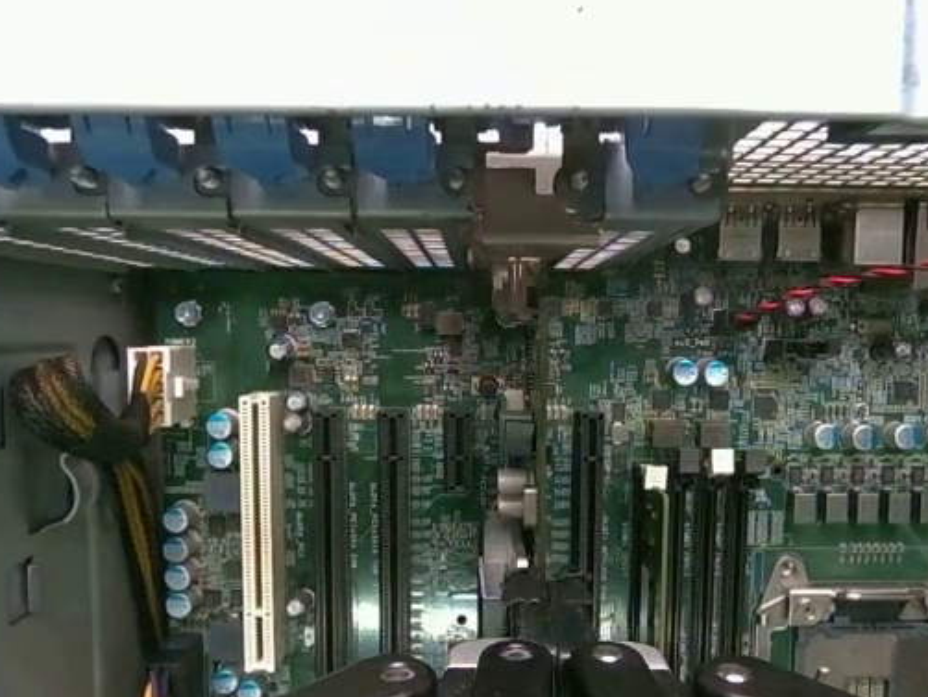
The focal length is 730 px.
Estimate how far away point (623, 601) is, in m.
0.237
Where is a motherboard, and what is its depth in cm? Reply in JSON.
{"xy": [779, 485], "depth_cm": 23.6}
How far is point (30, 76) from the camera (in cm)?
7.8
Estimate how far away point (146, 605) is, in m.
0.227
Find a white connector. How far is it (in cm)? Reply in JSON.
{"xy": [261, 439], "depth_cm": 21.8}
